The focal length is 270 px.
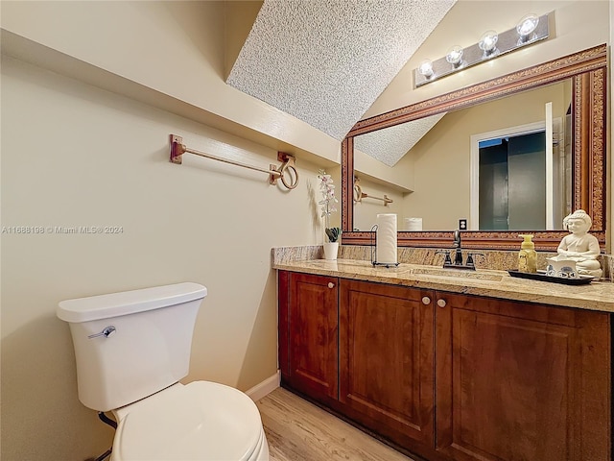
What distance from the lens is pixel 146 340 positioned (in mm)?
1040

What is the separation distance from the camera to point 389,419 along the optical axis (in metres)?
1.32

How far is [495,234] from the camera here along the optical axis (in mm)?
1550

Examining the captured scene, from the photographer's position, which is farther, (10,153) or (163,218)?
(163,218)

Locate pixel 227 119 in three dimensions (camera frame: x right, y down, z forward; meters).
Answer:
(-0.41, -0.58, 1.43)

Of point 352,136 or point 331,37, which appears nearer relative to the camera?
point 331,37

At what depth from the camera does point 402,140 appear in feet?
6.47

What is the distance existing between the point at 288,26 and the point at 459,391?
1869 mm

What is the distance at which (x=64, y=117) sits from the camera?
3.42 feet

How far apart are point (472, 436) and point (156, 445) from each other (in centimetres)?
114

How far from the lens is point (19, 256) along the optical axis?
3.14ft

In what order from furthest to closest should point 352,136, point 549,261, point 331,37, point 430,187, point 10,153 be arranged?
point 352,136 > point 430,187 > point 331,37 > point 549,261 > point 10,153

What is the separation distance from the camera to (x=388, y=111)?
6.54 ft

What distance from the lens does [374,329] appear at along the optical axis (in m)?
1.37

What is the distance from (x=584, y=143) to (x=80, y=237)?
2285mm

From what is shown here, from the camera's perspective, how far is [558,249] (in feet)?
4.20

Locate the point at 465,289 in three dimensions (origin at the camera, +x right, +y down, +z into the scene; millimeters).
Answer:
(630, 234, 1085)

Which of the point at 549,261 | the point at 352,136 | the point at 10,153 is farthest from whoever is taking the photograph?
the point at 352,136

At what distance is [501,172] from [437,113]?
542 millimetres

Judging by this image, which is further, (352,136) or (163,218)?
(352,136)

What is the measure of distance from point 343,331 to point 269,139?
3.97ft

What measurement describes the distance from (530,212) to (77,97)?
7.14 ft

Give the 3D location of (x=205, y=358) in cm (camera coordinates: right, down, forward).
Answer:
(-55, 69, 148)
